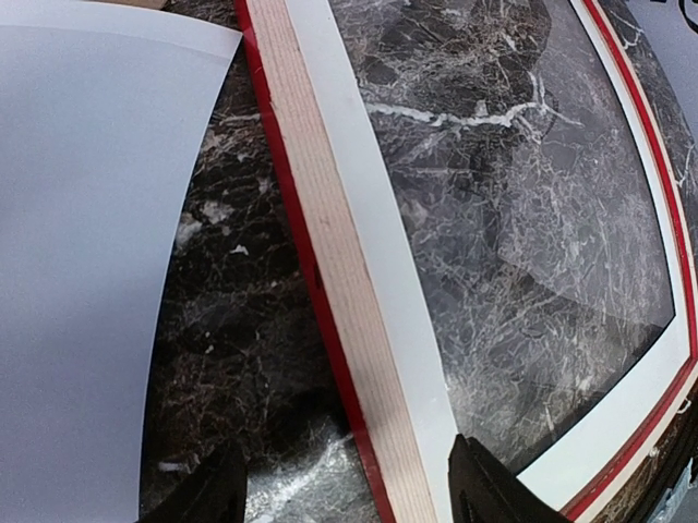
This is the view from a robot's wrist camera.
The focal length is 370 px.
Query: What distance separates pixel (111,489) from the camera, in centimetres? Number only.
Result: 9.8
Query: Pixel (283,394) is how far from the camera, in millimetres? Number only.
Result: 125
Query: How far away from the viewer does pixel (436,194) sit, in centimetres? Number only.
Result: 15.6
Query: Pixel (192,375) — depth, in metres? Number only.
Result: 0.115
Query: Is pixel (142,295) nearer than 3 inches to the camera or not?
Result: no
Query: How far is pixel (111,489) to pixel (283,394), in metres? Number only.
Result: 0.074
